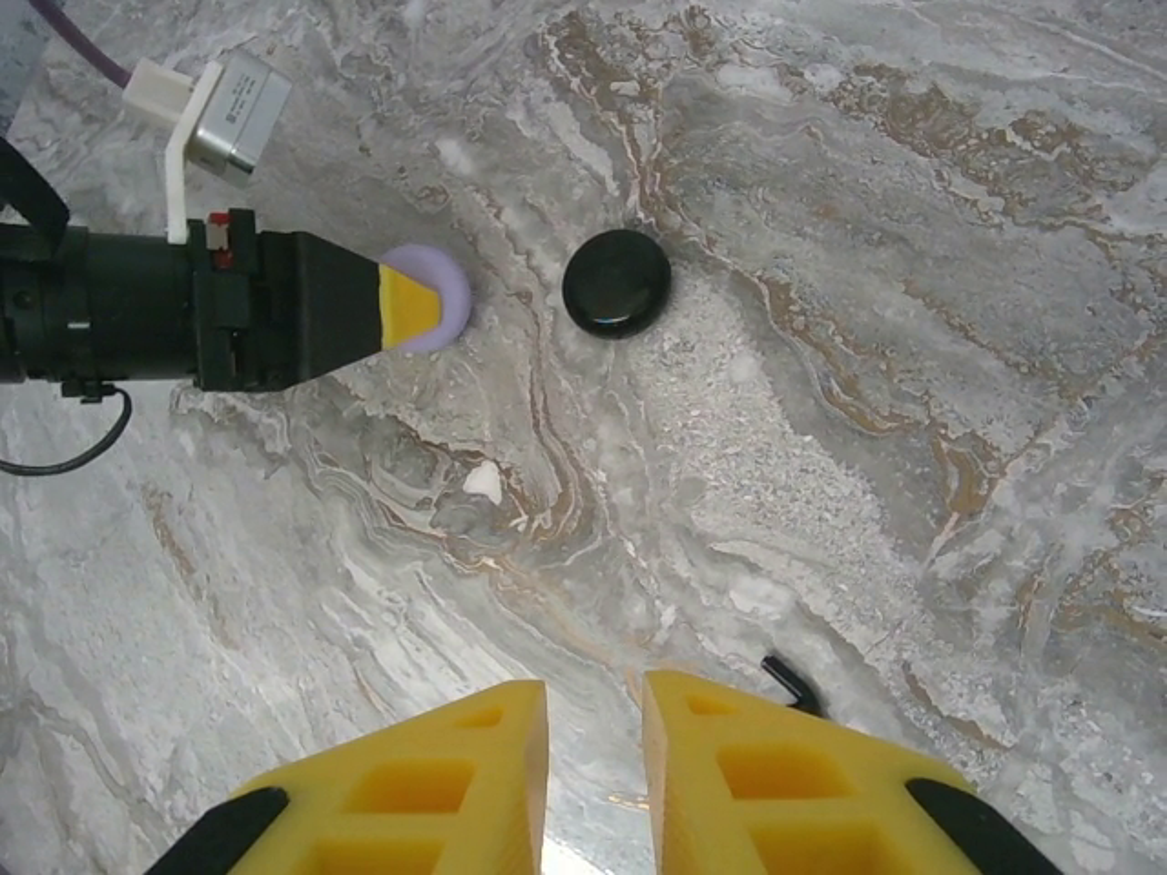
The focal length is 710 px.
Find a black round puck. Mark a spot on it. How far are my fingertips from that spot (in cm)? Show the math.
Where the fingertips would meet: at (593, 707), depth ≈ 9.3 cm
Black round puck: at (617, 277), depth ≈ 30.5 cm
Forward = object depth - fingertip depth = 30.5 - 9.3 = 21.2 cm
Right of the fingertips ≈ 1.2 cm
Down from the fingertips ≈ -10.4 cm
Straight-line distance = sqrt(forward^2 + right^2 + down^2) = sqrt(21.2^2 + 1.2^2 + (-10.4)^2) = 23.6 cm
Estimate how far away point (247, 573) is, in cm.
37.3
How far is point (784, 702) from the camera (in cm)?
26.3
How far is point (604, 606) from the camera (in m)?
0.30
